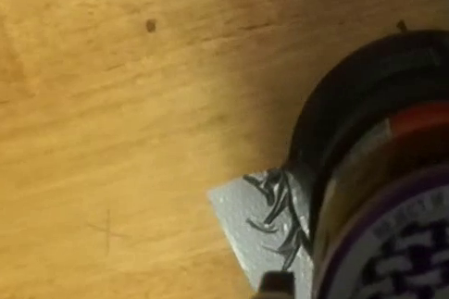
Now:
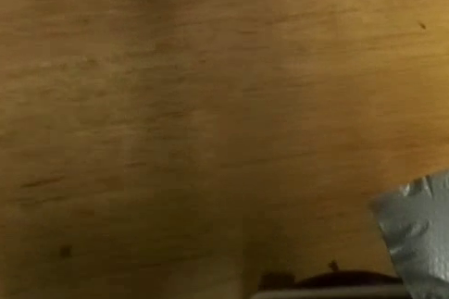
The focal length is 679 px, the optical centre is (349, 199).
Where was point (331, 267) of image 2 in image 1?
[399, 27]
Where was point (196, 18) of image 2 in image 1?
out of view
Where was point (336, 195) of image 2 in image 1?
out of view
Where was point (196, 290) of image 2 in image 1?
[270, 57]
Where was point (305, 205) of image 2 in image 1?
out of view
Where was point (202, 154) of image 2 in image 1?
out of view
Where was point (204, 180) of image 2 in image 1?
out of view
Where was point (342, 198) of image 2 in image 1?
out of view
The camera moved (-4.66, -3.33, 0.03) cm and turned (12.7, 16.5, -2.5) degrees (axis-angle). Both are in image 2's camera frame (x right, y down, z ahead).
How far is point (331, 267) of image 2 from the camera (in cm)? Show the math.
Same point in image 1: (399, 27)
Lens distortion: small
With the camera's turn undone = (399, 27) rotated by (-12.7, -16.5, 2.5) degrees = (206, 178)
Disparity in x = 206 - 331 = -125 px
Pixels from centre = 206 - 349 = -143 px
Depth = (focal length · move right - pixels from centre · move ahead) / disparity = (679 · (-4.66) - (-143) · 0.03) / (-125) = (-3164.14 - (-4.29)) / (-125) = -3159.85 / (-125) = 25.3 cm
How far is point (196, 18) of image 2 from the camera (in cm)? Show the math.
Same point in image 1: out of view, so can't triangulate
Depth ≈ 23.5 cm
